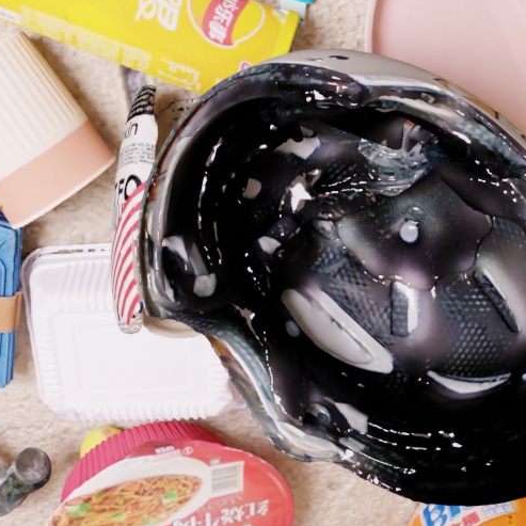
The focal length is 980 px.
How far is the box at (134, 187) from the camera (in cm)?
64.4
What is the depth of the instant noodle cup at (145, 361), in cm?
70.4
